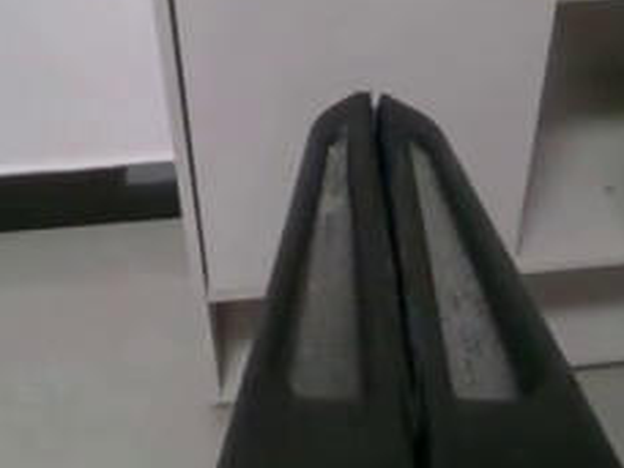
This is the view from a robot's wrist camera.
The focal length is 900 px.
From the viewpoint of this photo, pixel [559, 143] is 26.6 inches away.
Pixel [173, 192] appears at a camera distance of 30.0 inches.
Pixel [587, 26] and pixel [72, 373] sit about 19.3 inches from each other.
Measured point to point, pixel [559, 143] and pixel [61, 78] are 15.3 inches apart.
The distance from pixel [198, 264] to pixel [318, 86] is 5.6 inches.
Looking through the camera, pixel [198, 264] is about 21.7 inches away.
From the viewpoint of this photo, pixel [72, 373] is 26.6 inches away.
